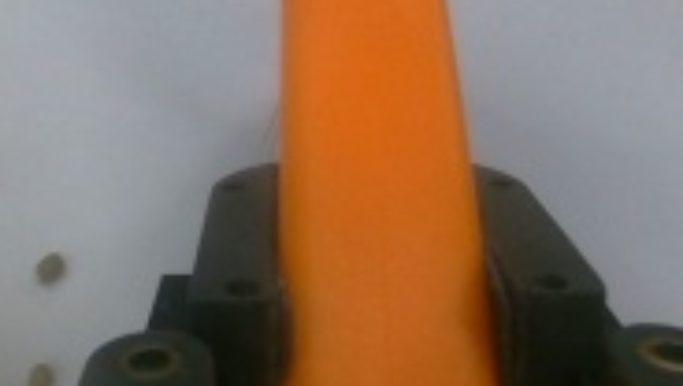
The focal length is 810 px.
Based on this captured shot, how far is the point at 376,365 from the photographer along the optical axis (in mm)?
74

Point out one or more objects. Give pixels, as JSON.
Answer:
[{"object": "handle", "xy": [365, 20]}]

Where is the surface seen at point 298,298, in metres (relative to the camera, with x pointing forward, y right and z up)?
(0.078, -0.004, -0.010)

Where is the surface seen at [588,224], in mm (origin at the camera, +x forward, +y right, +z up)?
(179, 53, -7)

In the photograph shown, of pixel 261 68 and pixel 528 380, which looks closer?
pixel 528 380

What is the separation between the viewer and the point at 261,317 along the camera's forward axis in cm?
7.3

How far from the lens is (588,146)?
191 millimetres

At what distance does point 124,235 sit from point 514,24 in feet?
0.374

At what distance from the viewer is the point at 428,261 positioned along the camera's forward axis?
0.075 meters

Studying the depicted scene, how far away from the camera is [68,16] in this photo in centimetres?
19.3

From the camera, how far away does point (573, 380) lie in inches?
2.96

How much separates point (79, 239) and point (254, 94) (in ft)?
0.174

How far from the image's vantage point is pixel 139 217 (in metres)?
0.164

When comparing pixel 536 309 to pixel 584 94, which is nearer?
pixel 536 309

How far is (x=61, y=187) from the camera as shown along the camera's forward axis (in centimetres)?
16.5

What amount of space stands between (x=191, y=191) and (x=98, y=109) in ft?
0.100

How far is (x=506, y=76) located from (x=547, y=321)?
13.5 centimetres

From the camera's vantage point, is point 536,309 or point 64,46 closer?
point 536,309
